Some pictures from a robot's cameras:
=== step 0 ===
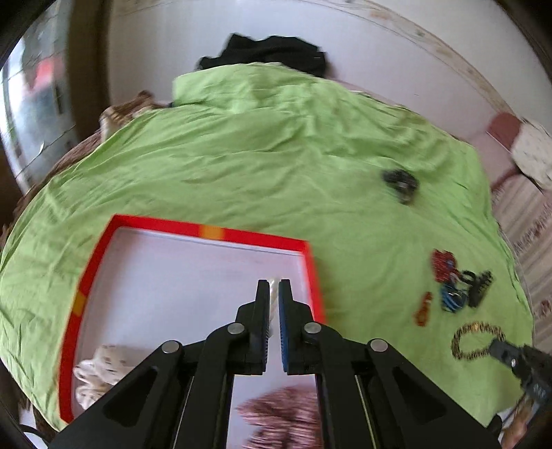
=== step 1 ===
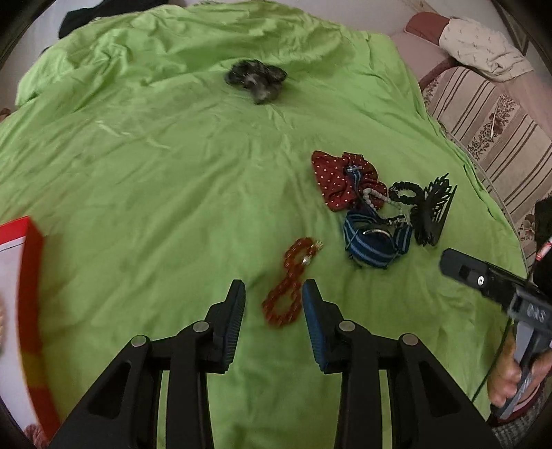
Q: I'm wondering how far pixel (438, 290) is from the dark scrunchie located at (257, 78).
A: around 36.9 cm
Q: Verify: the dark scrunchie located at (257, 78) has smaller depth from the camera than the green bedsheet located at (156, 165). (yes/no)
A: no
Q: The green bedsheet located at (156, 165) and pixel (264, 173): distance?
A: around 10.7 cm
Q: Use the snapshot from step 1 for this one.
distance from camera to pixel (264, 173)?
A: around 19.9 cm
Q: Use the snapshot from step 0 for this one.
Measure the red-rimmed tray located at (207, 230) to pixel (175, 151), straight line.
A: around 23.7 cm
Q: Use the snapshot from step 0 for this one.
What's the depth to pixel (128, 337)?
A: around 15.5 cm
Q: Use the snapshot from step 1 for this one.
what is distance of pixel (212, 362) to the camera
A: around 6.2 cm
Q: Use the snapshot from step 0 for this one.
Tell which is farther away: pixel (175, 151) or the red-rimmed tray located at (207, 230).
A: pixel (175, 151)
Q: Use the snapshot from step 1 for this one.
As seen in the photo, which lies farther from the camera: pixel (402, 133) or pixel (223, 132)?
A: pixel (402, 133)
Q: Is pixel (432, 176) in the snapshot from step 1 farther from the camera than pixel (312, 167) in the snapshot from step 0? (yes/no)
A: no
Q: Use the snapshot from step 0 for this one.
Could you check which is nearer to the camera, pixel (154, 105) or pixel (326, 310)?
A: pixel (326, 310)
